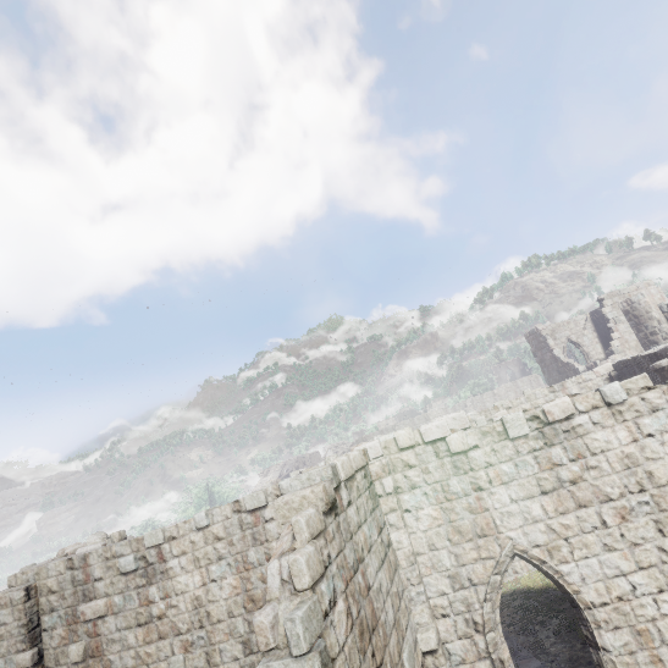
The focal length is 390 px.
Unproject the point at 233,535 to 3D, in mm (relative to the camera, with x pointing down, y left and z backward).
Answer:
(4879, 2363, -9372)

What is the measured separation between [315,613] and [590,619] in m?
6.07

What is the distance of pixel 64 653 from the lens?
394 inches

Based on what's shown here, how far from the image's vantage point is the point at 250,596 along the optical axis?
352 inches

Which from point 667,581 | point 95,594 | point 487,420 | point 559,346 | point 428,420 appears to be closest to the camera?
point 667,581

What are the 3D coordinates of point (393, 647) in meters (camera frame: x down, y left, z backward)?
(5.06, -0.98, -6.05)

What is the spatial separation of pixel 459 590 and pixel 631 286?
2463 centimetres

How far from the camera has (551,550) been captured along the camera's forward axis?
23.9ft

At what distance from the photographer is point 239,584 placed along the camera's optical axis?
9.08m

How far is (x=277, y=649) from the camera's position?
428 cm

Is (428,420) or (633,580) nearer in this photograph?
(633,580)

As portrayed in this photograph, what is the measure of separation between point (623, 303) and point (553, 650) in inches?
577

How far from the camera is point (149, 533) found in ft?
32.9

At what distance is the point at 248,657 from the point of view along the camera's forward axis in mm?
8679

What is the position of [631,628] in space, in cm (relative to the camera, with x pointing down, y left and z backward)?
(544, -549, -670)

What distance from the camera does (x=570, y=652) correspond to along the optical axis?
10.1m

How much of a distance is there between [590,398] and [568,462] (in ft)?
4.47

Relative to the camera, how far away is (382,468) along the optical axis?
831 cm

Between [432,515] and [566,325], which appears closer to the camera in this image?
[432,515]

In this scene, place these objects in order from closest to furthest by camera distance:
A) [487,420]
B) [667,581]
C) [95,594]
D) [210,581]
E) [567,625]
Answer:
1. [667,581]
2. [210,581]
3. [95,594]
4. [567,625]
5. [487,420]

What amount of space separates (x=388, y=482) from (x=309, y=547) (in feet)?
12.1

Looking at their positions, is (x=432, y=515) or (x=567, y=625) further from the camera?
(x=567, y=625)

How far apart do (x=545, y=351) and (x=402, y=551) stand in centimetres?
2381
